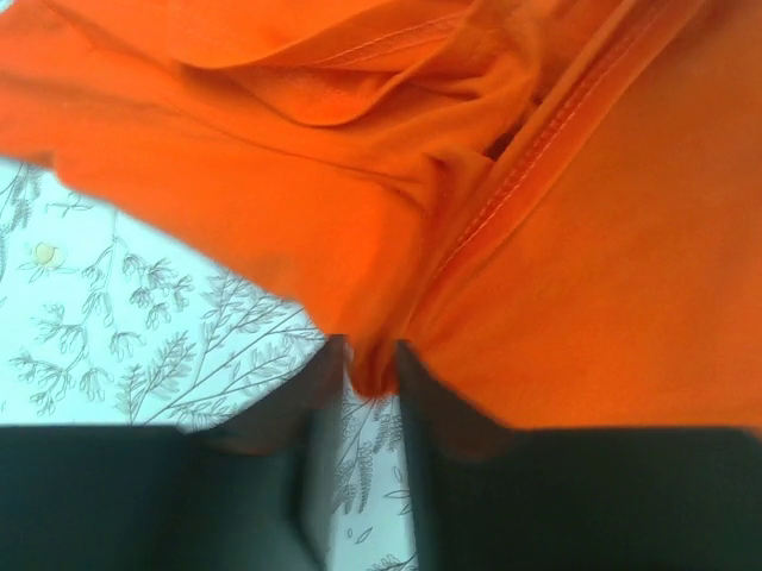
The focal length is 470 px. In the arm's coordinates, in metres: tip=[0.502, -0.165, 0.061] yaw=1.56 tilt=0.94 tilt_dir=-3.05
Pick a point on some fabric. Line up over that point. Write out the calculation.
Fabric: at (567, 261)
Where the gripper would land: (376, 342)
Gap right in the picture ~ 0.068 m
Gap up in the picture ~ 0.030 m
Picture right, in the arm's axes = (cos(yaw), sin(yaw)) = (cos(1.56), sin(1.56)) = (0.011, 1.000)
Picture up, in the arm's axes = (-sin(yaw), cos(yaw)) = (-1.000, 0.011)
Move = gap right * picture right + gap up * picture up = 0.068 * (0.011, 1.000) + 0.030 * (-1.000, 0.011) = (-0.029, 0.068) m
Goal = tip + move = (0.502, -0.165) + (-0.029, 0.068) = (0.473, -0.097) m
Length of the move = sqrt((-0.029)**2 + 0.068**2) = 0.074 m
Lined up already (within 0.02 m)? 0.074 >= 0.02, so no
